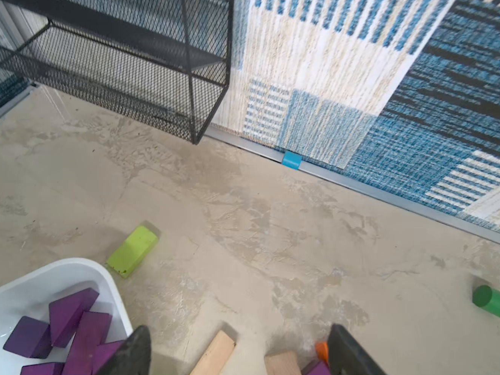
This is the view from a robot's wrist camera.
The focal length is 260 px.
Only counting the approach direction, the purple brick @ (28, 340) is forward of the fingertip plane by 105 millimeters.
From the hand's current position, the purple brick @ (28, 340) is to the left.
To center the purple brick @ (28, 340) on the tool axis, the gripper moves 213 millimeters left and 144 millimeters down.
